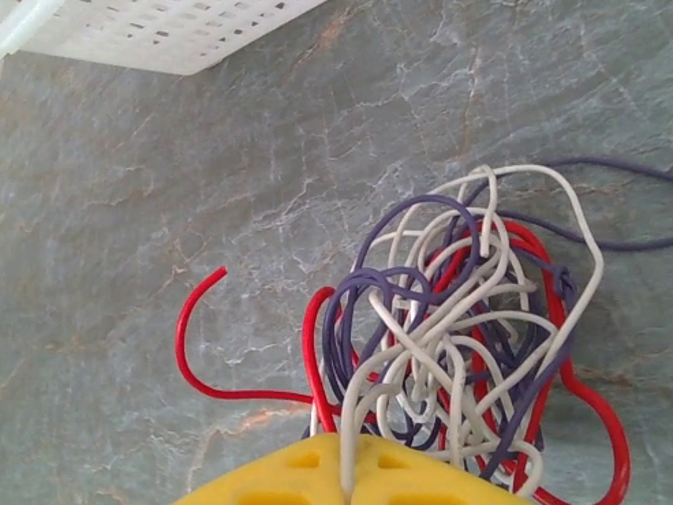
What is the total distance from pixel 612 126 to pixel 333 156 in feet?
0.370

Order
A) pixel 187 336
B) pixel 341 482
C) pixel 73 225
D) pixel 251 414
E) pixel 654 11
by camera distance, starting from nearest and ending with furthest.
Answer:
pixel 341 482
pixel 654 11
pixel 251 414
pixel 187 336
pixel 73 225

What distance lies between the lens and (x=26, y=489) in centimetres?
37.9

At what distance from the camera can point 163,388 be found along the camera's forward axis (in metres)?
0.286

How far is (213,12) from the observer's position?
238 millimetres

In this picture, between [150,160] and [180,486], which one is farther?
[150,160]

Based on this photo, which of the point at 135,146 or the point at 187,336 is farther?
the point at 135,146

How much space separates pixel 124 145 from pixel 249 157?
0.475 feet

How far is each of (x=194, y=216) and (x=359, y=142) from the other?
0.117 m

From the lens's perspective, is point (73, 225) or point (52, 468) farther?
point (73, 225)

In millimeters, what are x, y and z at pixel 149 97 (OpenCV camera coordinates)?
(-124, -103, 359)

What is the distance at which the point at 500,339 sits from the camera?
0.152 meters

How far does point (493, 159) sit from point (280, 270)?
0.107 metres

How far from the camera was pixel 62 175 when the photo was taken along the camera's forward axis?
0.441m

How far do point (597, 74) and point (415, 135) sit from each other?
66 millimetres

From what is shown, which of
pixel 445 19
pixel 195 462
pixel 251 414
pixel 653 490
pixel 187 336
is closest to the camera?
pixel 653 490

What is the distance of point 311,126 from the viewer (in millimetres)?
245

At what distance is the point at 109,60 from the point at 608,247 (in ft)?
0.813

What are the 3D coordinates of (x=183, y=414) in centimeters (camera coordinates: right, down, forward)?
(-7.7, 8.2, 27.1)

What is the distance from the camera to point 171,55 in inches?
10.98

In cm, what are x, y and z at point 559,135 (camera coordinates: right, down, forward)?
(7.0, -3.7, 16.5)

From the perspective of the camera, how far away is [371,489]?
2.78 inches

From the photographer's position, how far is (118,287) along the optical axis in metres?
0.341
